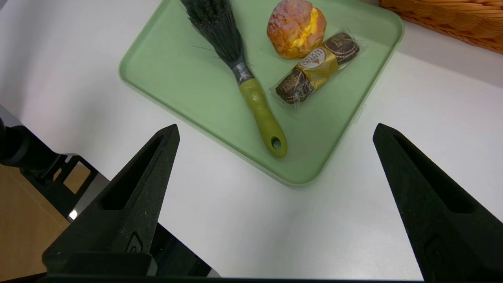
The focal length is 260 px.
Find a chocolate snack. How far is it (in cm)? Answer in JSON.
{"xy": [313, 71], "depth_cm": 31.6}
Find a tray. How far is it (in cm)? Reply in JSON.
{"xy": [171, 68], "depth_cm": 41.6}
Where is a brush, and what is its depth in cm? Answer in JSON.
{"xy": [210, 14], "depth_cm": 31.8}
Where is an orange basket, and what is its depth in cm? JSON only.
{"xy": [470, 24], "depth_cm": 27.8}
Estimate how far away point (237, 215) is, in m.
0.333
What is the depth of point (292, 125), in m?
0.340
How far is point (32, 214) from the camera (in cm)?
136.2
